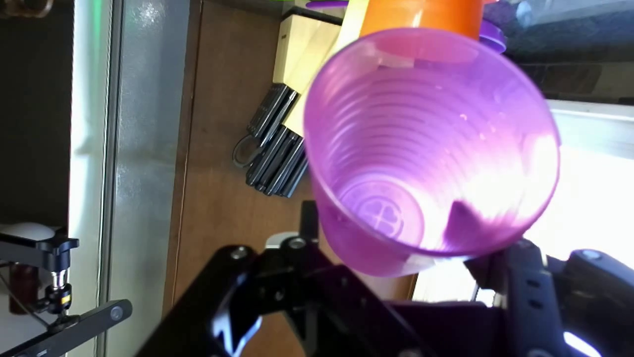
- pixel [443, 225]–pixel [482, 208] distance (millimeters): 32
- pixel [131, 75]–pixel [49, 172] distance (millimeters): 2289
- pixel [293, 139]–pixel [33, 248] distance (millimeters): 401
